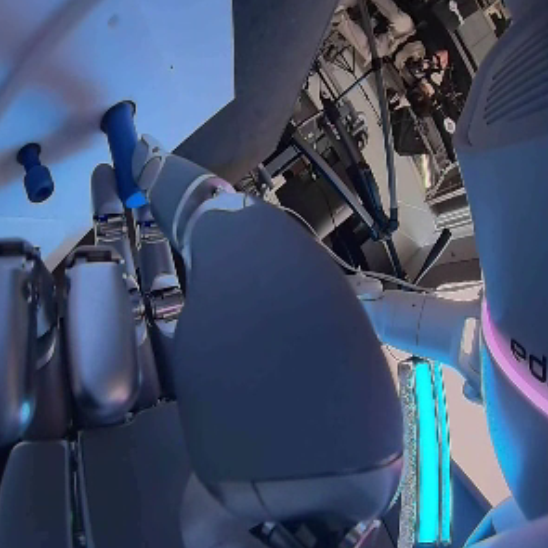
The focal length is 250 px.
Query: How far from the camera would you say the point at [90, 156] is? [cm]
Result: 11.3 cm.
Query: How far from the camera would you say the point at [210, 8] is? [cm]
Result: 9.9 cm.
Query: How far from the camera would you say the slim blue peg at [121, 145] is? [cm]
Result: 10.4 cm.
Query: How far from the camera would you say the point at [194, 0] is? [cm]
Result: 8.7 cm.
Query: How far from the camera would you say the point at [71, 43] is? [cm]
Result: 5.4 cm.
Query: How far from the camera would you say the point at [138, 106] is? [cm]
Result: 11.7 cm.
